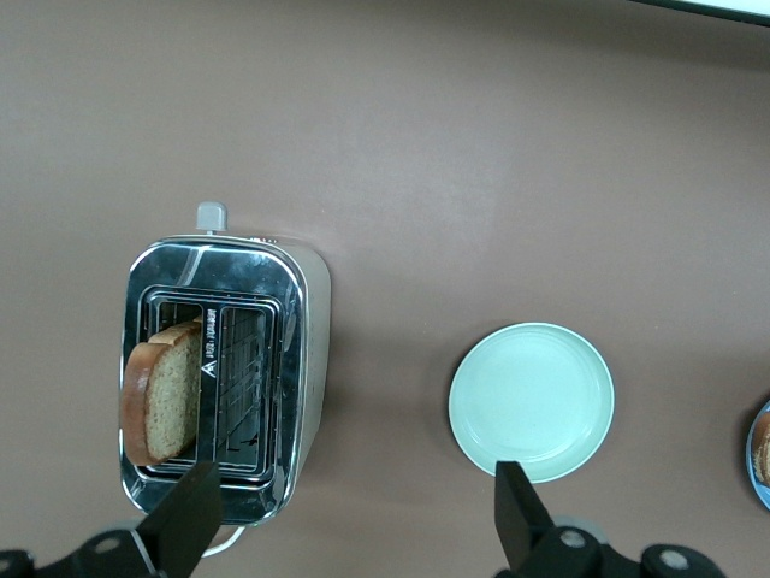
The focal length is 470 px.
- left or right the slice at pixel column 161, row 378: left
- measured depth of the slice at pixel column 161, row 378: 36 cm
